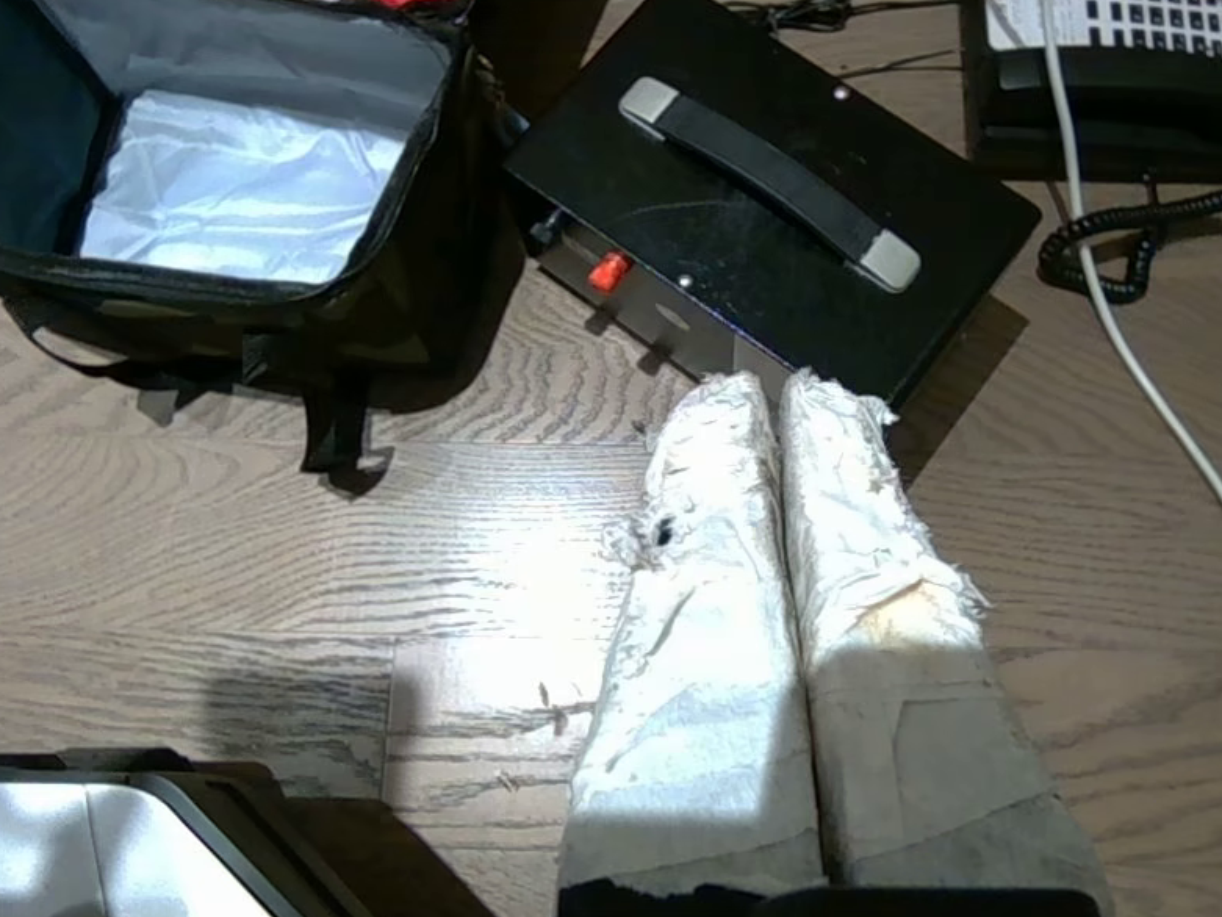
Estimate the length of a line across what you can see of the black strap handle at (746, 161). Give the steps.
Actual span ≈ 20.1 cm
Opposite edges: (633, 86), (915, 274)
Span in pixels = √((915 − 633)² + (274 − 86)²) = 339 px
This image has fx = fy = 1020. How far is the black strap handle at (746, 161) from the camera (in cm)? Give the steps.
Depth = focal length × actual span / span in pixels = 1020 × 20.1 / 339 = 60.5 cm
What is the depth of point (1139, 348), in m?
0.71
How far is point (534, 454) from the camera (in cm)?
69.6
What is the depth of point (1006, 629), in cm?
65.9
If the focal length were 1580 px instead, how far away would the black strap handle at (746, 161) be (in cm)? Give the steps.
Depth = focal length × actual span / span in pixels = 1580 × 20.1 / 339 = 93.7 cm
